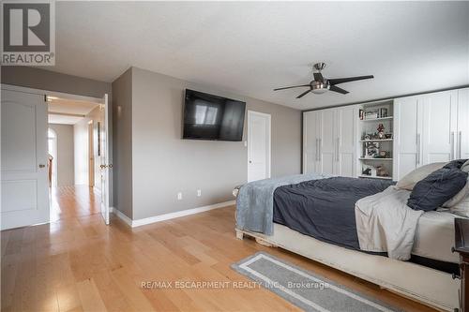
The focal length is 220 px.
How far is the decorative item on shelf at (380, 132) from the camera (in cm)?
500.4
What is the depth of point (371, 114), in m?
5.11
